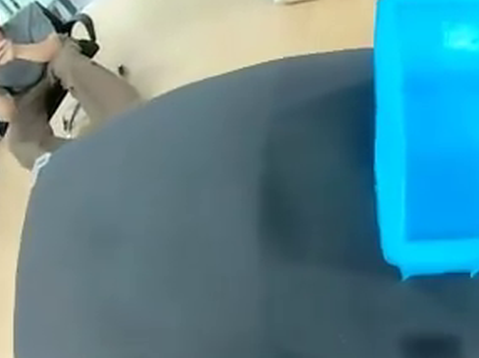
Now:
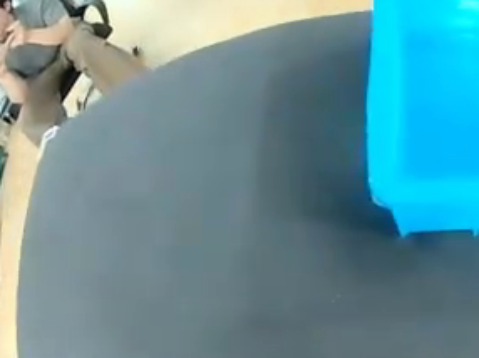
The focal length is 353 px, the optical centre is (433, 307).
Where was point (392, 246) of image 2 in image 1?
[393, 288]
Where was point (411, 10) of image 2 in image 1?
[406, 52]
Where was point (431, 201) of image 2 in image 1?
[437, 256]
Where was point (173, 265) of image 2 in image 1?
[178, 302]
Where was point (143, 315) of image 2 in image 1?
[149, 350]
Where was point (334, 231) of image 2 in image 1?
[337, 273]
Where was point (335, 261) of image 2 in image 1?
[340, 302]
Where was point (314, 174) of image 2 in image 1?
[316, 217]
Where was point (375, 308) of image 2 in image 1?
[379, 346]
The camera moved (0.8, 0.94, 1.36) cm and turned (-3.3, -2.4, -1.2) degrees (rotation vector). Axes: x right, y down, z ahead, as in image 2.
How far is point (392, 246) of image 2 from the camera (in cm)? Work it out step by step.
Same point in image 1: (393, 288)
Lens distortion: small
With the camera's turn undone = (393, 288) rotated by (3.3, 2.4, 1.2) degrees = (408, 267)
Shift in y = 267 - 246 = 21 px
Pixels from centre = 267 - 307 = -40 px
Depth = (focal length * move down - pixels from centre * move ahead) / shift = (353 * 0.94 - (-40) * 1.36) / 21 = (331.82 - (-54.4)) / 21 = 386.22 / 21 = 18.4 cm
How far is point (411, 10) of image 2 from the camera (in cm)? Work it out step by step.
Same point in image 1: (406, 52)
Lens distortion: too large to triangulate
Depth by eye ~ 16.2 cm
